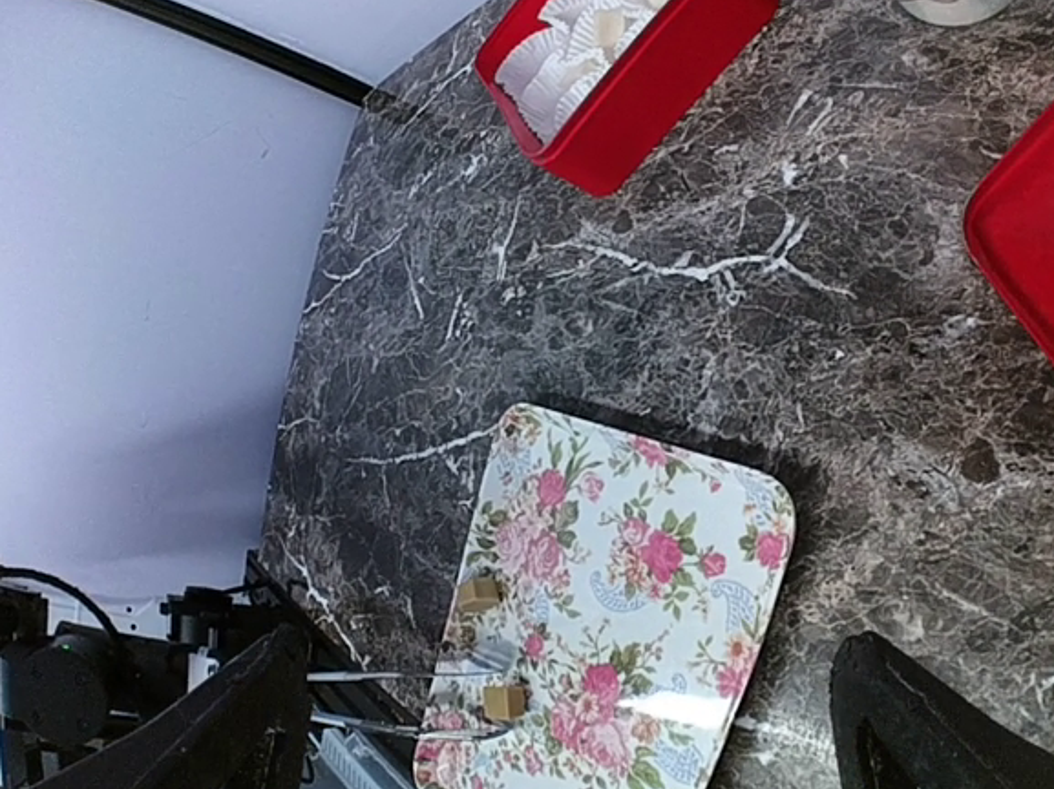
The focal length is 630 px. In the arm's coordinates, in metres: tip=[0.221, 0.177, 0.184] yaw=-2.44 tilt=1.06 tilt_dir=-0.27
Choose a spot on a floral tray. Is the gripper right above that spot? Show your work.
Floral tray: at (634, 552)
Where the gripper would land: (894, 605)
Error right in the image: about -0.131 m
Error up in the image: about 0.034 m
Image right, in the arm's axes = (cos(yaw), sin(yaw)) = (cos(-2.44), sin(-2.44)) = (-0.764, -0.645)
Image up, in the arm's axes = (-sin(yaw), cos(yaw)) = (0.645, -0.764)
Move = error right * image right + error up * image up = -0.131 * (-0.764, -0.645) + 0.034 * (0.645, -0.764) = (0.122, 0.059) m
New position = tip + move = (0.221, 0.177) + (0.122, 0.059) = (0.343, 0.236) m
Length of the move = sqrt(0.122^2 + 0.059^2) = 0.136 m
Lined up (within 0.02 m)? 0.136 >= 0.02, so no
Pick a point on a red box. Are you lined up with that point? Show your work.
Red box: at (724, 4)
Where the gripper would land: (894, 605)
Error right in the image: about -0.016 m
Error up in the image: about 0.312 m
Image right, in the arm's axes = (cos(yaw), sin(yaw)) = (cos(-2.44), sin(-2.44)) = (-0.764, -0.645)
Image up, in the arm's axes = (-sin(yaw), cos(yaw)) = (0.645, -0.764)
Move = error right * image right + error up * image up = -0.016 * (-0.764, -0.645) + 0.312 * (0.645, -0.764) = (0.213, -0.228) m
New position = tip + move = (0.221, 0.177) + (0.213, -0.228) = (0.434, -0.051) m
Length of the move = sqrt(0.213^2 + (-0.228)^2) = 0.312 m
Lined up (within 0.02 m)? 0.312 >= 0.02, so no
